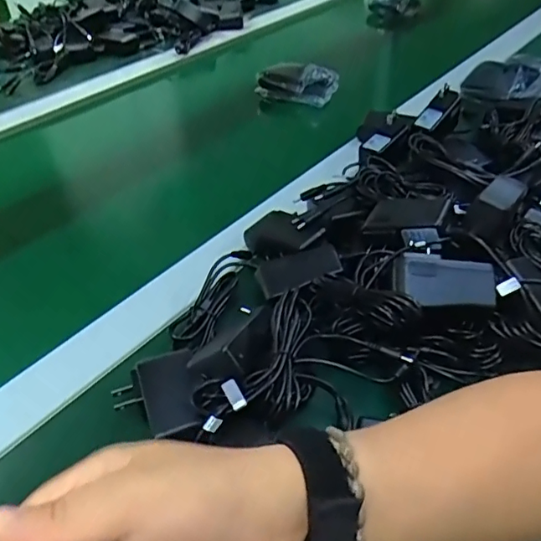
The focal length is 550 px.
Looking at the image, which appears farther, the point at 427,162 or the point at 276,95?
the point at 276,95

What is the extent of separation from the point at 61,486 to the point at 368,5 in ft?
3.749

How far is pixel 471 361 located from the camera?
38.6 centimetres

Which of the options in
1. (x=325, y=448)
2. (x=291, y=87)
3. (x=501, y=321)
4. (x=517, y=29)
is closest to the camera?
(x=325, y=448)

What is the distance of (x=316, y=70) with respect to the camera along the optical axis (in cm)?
82.5

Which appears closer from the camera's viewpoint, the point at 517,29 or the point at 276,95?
the point at 276,95

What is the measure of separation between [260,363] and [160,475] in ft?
0.562

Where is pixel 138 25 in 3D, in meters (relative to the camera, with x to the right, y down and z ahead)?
(-0.251, -0.466, 1.051)

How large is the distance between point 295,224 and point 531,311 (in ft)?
0.683

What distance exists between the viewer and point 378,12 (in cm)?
114.1

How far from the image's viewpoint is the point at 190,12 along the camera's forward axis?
102.3 centimetres

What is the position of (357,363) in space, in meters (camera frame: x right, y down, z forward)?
(0.065, 0.070, 0.412)

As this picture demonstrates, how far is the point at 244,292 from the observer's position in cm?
47.2

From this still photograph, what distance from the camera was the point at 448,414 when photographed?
0.954 ft

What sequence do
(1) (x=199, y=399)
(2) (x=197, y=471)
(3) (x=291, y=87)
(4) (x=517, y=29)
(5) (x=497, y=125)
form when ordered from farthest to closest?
(4) (x=517, y=29) > (3) (x=291, y=87) > (5) (x=497, y=125) > (1) (x=199, y=399) > (2) (x=197, y=471)

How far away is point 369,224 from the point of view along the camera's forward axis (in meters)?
0.452

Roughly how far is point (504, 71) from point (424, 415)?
2.037 feet

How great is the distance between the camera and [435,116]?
0.636 m

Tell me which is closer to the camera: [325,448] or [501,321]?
[325,448]

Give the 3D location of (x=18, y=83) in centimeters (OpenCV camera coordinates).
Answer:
(-39.8, -29.6, 87.4)

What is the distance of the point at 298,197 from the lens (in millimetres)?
539

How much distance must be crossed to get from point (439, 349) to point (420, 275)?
0.175 ft

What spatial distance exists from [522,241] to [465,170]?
0.374ft
